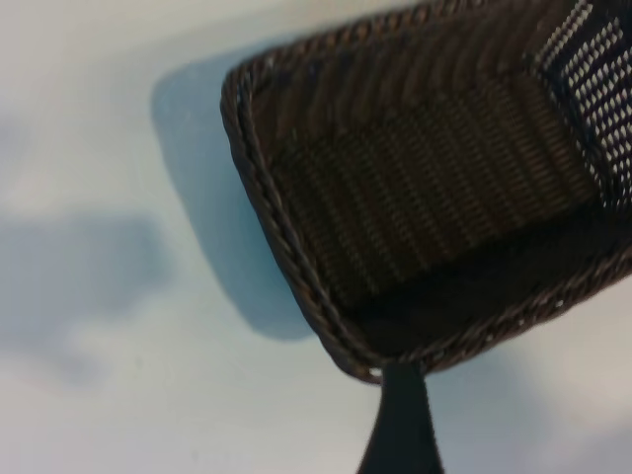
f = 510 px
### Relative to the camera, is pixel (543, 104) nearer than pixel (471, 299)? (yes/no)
No.

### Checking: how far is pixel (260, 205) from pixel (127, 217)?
About 12.2 centimetres.

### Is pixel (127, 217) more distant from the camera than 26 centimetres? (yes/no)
Yes.

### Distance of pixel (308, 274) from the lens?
About 29.5 centimetres.

